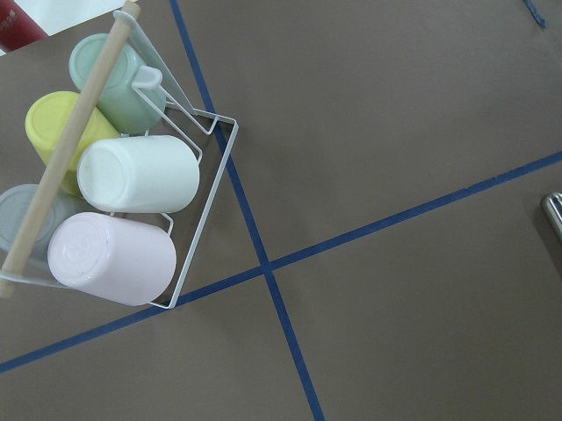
What's the camera depth reading for the spot at pixel (198, 310), in cm?
45 centimetres

Which is further into the scene, the spot at pixel (244, 288) or the spot at pixel (90, 285)?
The spot at pixel (244, 288)

Estimate how far the spot at pixel (275, 238) lies from the spot at pixel (198, 310) in the physical scene. [cm]
11 centimetres

How far away does the spot at pixel (92, 306) sit from the point where this was shot, in cm?
46 centimetres

Which lies at a shorter distance from the camera: the spot at pixel (70, 166) or the spot at pixel (275, 238)?
The spot at pixel (70, 166)

distance from the spot at pixel (90, 285) to the spot at pixel (92, 306), in cm?
18 centimetres

